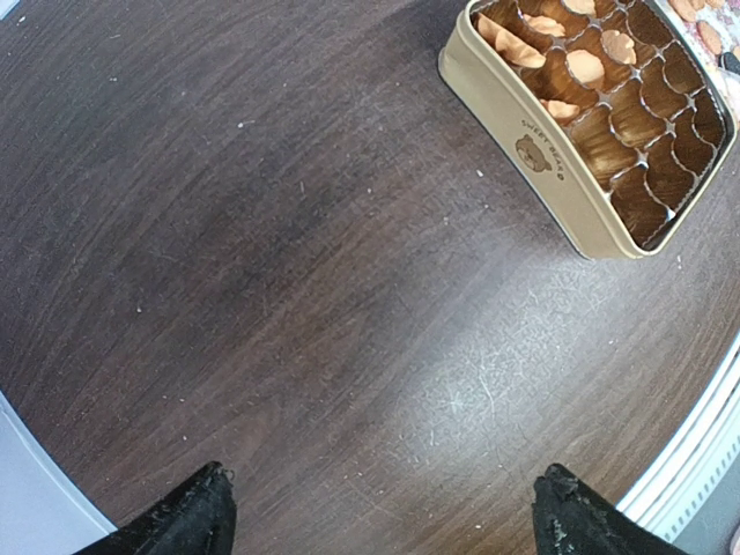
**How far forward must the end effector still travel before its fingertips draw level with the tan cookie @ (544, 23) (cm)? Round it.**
Approximately 18 centimetres.

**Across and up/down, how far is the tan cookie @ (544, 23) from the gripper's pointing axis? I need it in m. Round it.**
Move 0.10 metres right and 0.16 metres up.

